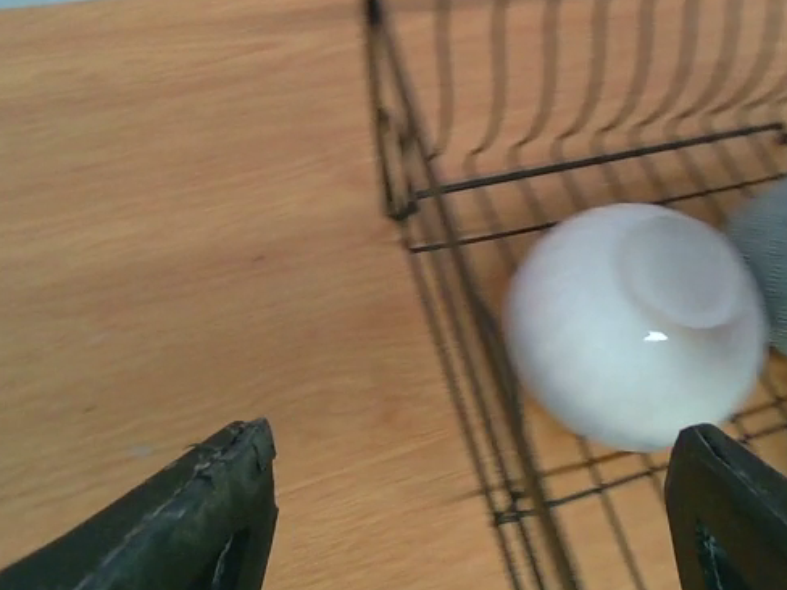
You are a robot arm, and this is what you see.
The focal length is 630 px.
The approach depth from the fingertips to the white bowl at pixel (636,321) is about 5.4 inches.
The approach depth from the fingertips to the dish rack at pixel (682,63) is about 15.7 inches.
To grasp the dish rack, the jaws have to slide right.
The left/right gap between the gripper fingers and the white bowl at pixel (636,321) measures 2.5 inches to the right.
